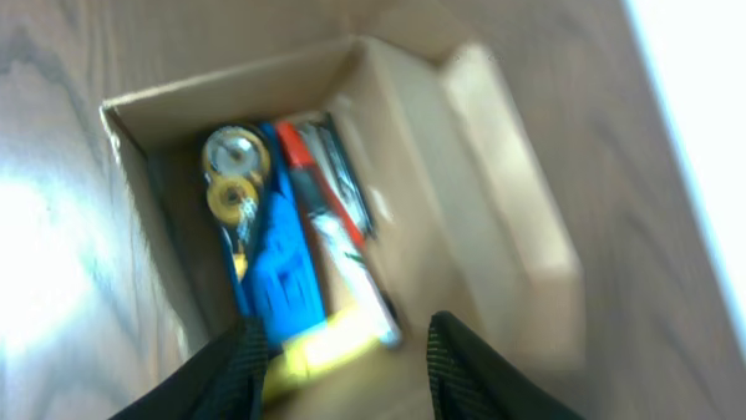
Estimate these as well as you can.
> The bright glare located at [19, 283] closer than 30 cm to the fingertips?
Yes
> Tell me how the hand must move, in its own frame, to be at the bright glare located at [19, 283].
19.6 cm to the left; 7.8 cm down; 12.3 cm forward
